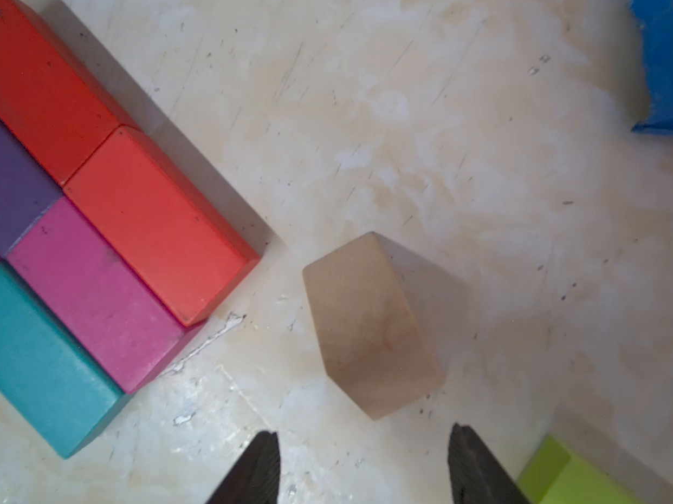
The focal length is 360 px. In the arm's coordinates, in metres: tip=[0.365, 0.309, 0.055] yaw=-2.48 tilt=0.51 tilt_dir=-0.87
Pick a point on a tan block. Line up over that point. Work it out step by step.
Tan block: pixel (381, 363)
Spot straight below the gripper: (366, 407)
Offset right in the image ≈ 0.004 m
Offset up in the image ≈ 0.017 m
Image right, in the arm's axes = (cos(yaw), sin(yaw)) = (cos(-2.48), sin(-2.48)) = (-0.789, -0.614)
Image up, in the arm's axes = (-sin(yaw), cos(yaw)) = (0.614, -0.789)
Move = offset right × image right + offset up × image up = 0.004 × (-0.789, -0.614) + 0.017 × (0.614, -0.789) = (0.007, -0.016) m
Target = tip + move = (0.365, 0.309) + (0.007, -0.016) = (0.372, 0.293) m
Distance to move = √(0.007² + (-0.016)²) = 0.017 m
Lined up already (within 0.02 m)? 0.017 < 0.02, so yes
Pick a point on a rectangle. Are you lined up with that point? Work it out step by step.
Rectangle: pixel (70, 266)
Spot straight below the gripper: (366, 407)
Offset right in the image ≈ -0.099 m
Offset up in the image ≈ 0.043 m
Image right, in the arm's axes = (cos(yaw), sin(yaw)) = (cos(-2.48), sin(-2.48)) = (-0.789, -0.614)
Image up, in the arm's axes = (-sin(yaw), cos(yaw)) = (0.614, -0.789)
Move = offset right × image right + offset up × image up = -0.099 × (-0.789, -0.614) + 0.043 × (0.614, -0.789) = (0.105, 0.027) m
Target = tip + move = (0.365, 0.309) + (0.105, 0.027) = (0.470, 0.336) m
Distance to move = √(0.105² + 0.027²) = 0.108 m
Lined up (within 0.02 m)? 0.108 ≥ 0.02, so no
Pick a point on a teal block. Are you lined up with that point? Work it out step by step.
Teal block: pixel (1, 325)
Spot straight below the gripper: (366, 407)
Offset right in the image ≈ -0.122 m
Offset up in the image ≈ 0.024 m
Image right, in the arm's axes = (cos(yaw), sin(yaw)) = (cos(-2.48), sin(-2.48)) = (-0.789, -0.614)
Image up, in the arm's axes = (-sin(yaw), cos(yaw)) = (0.614, -0.789)
Move = offset right × image right + offset up × image up = -0.122 × (-0.789, -0.614) + 0.024 × (0.614, -0.789) = (0.111, 0.056) m
Target = tip + move = (0.365, 0.309) + (0.111, 0.056) = (0.476, 0.365) m
Distance to move = √(0.111² + 0.056²) = 0.124 m
Lined up (within 0.02 m)? 0.124 ≥ 0.02, so no
